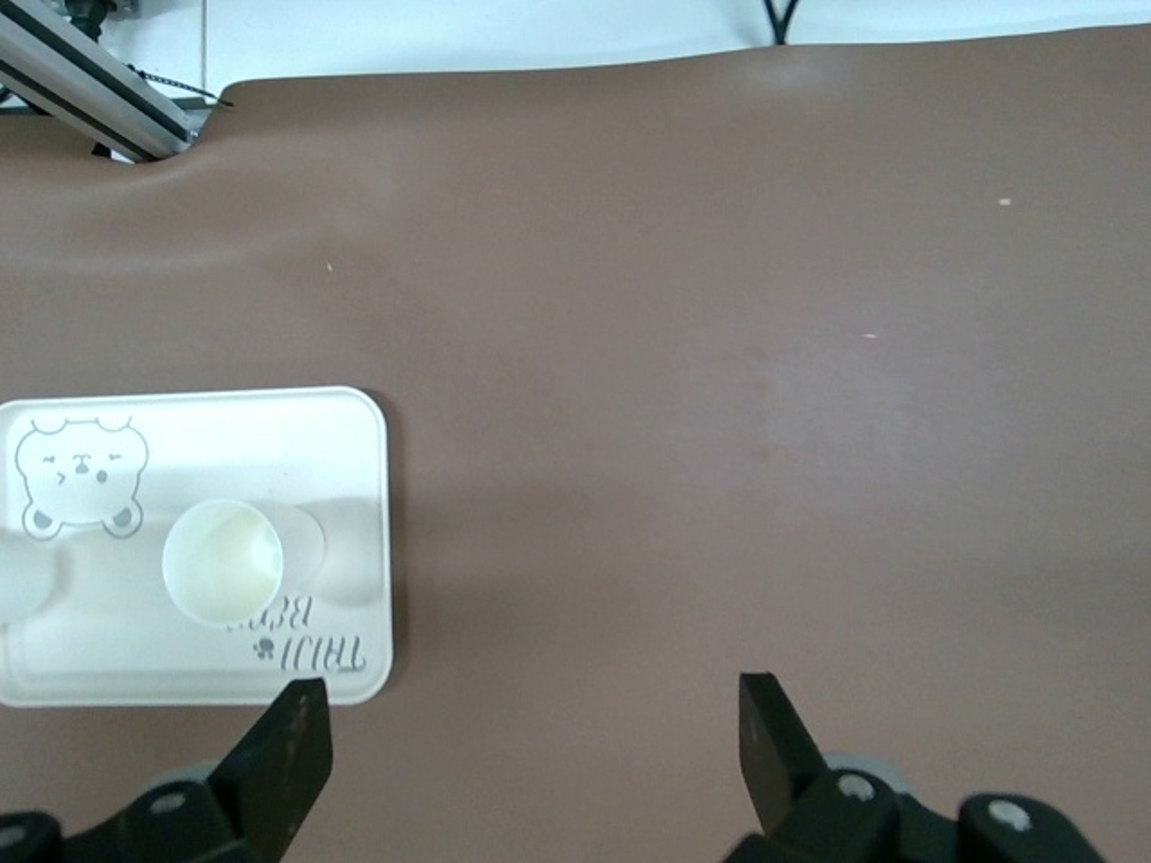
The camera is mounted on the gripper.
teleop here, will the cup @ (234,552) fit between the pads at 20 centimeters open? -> Yes
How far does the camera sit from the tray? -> 50.5 centimeters
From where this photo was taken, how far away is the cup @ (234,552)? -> 48.0 centimeters
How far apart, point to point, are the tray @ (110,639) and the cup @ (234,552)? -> 12.8 centimeters
